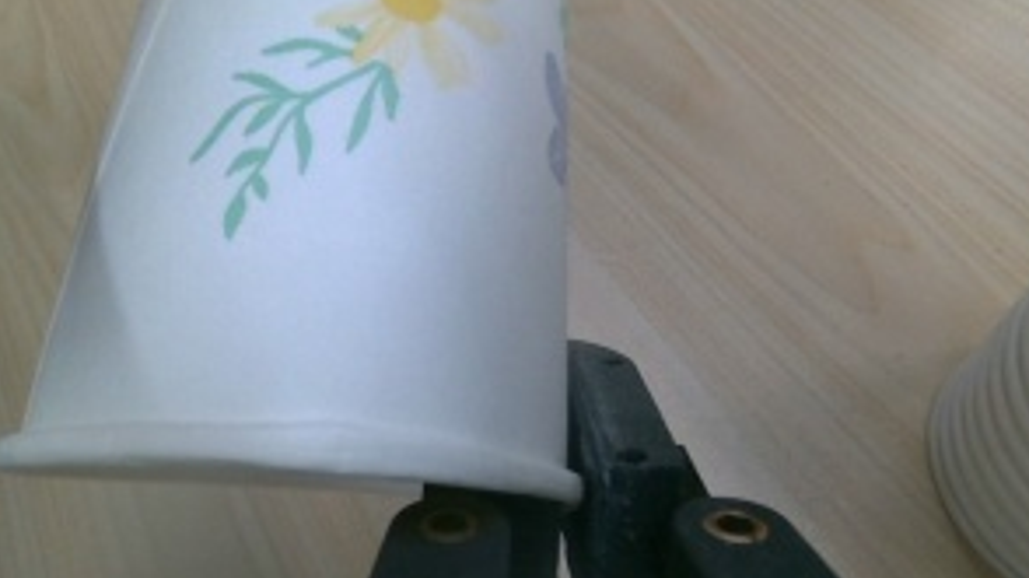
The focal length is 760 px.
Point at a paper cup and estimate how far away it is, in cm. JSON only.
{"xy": [313, 317], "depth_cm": 6.5}
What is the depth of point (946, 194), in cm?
20.3
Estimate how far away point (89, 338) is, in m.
0.07
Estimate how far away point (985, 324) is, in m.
0.18
